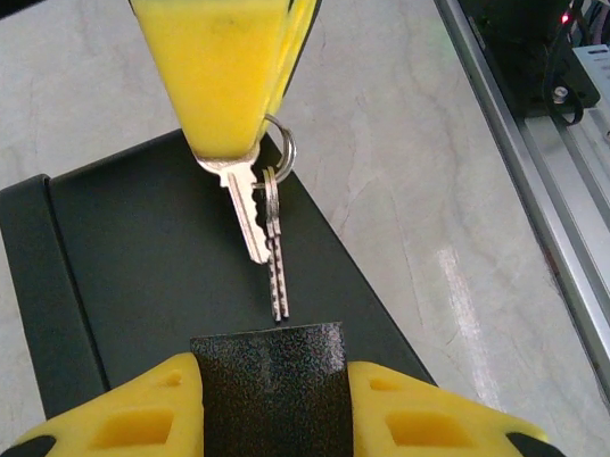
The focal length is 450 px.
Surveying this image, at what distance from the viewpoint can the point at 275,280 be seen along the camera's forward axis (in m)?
0.116

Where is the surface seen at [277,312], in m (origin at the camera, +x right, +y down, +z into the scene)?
(-0.007, 0.021, 0.114)

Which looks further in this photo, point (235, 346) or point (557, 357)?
point (557, 357)

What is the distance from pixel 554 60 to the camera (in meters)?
0.377

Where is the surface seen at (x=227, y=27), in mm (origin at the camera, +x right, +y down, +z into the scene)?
(-16, -42, 92)

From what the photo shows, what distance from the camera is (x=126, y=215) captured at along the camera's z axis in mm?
128

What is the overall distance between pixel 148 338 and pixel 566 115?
1.239 ft

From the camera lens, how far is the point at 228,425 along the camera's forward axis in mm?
83

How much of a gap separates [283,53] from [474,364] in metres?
0.240

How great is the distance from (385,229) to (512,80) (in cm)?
17.7

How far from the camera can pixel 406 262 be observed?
1.022 ft

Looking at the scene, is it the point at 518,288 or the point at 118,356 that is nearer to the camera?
the point at 118,356

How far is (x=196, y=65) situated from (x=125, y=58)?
362 mm

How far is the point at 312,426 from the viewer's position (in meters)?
0.083

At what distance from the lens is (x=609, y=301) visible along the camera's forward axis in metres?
0.300

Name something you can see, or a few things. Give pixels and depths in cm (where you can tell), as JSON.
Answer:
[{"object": "small ring", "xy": [281, 149]}, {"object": "padlock", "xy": [273, 393], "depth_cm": 8.5}, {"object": "key", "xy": [250, 223], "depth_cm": 10.4}]

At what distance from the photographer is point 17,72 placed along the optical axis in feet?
1.300

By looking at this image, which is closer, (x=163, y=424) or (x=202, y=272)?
(x=163, y=424)
